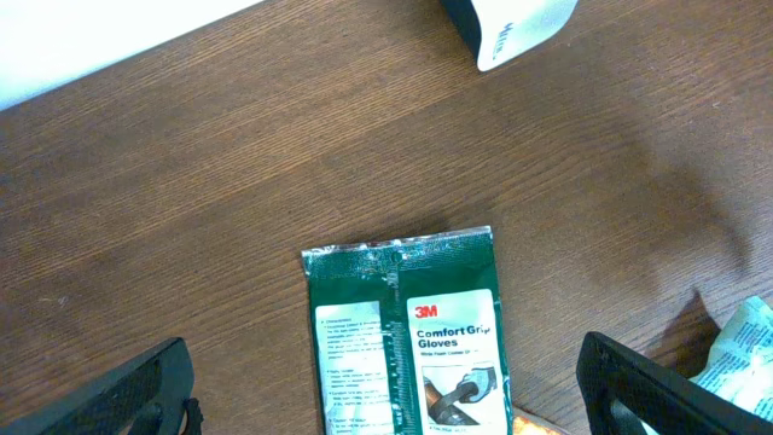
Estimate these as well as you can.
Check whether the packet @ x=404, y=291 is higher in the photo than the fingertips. Yes.
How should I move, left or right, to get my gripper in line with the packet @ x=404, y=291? That's right.
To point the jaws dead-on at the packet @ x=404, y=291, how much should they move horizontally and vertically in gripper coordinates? Move 1.2 cm right and 10.0 cm down.
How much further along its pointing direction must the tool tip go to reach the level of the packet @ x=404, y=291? Approx. 16.1 cm.
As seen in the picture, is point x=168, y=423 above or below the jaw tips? Point x=168, y=423 appears below the jaw tips in the picture.
